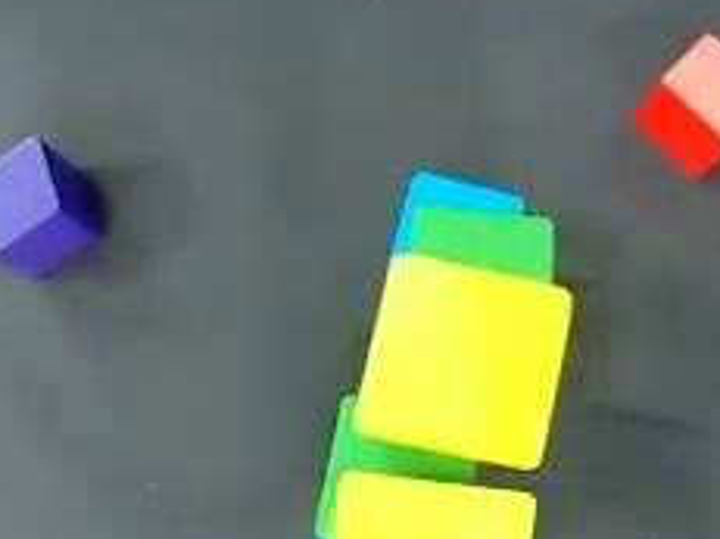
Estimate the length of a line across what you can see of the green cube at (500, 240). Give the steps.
Actual size ≈ 3.1 cm
Edges: (414, 224), (552, 251)
Size in pixels = √((552 - 414)² + (251 - 224)²) = 141 px
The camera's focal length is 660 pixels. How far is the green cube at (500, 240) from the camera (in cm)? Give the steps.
Distance = focal length × actual size / size in pixels = 660 × 3.1 / 141 = 14.5 cm
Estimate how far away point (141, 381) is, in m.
0.188
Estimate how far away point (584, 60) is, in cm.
21.2
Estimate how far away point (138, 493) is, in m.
0.183
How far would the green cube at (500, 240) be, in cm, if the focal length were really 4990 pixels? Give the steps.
Distance = focal length × actual size / size in pixels = 4990 × 3.1 / 141 = 109.7 cm
